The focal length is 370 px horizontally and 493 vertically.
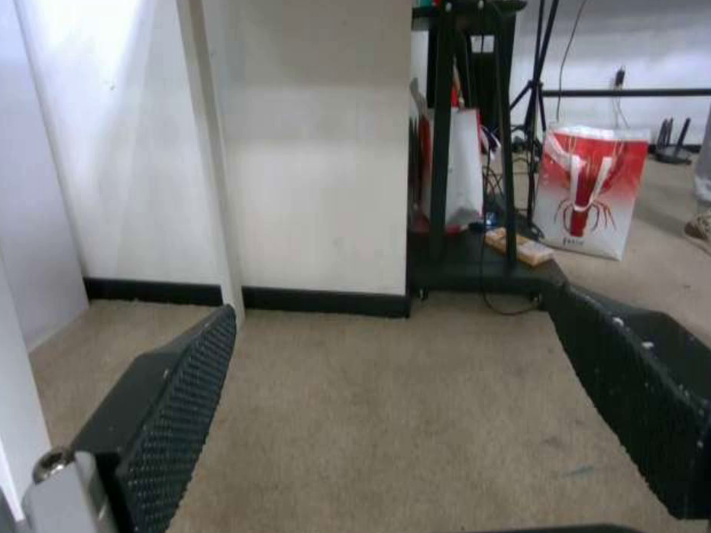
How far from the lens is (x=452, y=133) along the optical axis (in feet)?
3.319

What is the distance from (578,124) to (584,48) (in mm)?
367

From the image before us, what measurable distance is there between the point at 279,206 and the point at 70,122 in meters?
0.535

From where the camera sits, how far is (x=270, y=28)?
789 millimetres

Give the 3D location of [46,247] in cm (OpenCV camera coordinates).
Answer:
(-75.2, -3.4, 90.8)

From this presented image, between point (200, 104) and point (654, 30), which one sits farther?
point (654, 30)

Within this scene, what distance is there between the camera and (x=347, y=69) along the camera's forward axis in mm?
796

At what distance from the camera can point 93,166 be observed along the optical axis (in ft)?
3.074

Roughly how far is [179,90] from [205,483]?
25.30 inches

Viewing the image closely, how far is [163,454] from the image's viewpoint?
0.074 meters

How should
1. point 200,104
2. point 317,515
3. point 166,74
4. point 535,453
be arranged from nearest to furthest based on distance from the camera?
point 317,515 → point 535,453 → point 200,104 → point 166,74

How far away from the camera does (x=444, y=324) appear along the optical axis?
3.043ft

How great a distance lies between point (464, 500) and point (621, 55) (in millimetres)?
2843

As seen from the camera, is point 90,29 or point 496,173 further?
point 496,173

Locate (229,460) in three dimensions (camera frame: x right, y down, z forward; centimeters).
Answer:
(-20.7, 24.2, 61.5)

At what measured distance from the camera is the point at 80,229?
996 millimetres

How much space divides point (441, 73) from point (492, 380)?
537mm

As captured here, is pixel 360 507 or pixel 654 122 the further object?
pixel 654 122

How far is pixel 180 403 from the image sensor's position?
0.263 feet

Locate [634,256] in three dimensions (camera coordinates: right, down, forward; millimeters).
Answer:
(938, -25, 1245)

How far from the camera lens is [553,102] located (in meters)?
2.519

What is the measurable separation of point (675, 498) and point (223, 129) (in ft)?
3.000

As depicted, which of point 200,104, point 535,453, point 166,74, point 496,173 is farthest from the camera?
point 496,173
